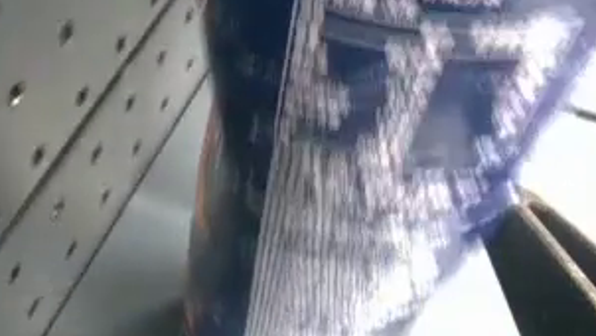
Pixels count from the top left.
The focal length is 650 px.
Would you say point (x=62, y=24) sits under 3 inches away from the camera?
nope
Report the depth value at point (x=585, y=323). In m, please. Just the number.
0.101
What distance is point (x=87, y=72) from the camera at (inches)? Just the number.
7.0
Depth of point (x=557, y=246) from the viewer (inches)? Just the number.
4.5
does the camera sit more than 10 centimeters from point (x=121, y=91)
yep
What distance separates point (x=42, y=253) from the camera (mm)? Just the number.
186
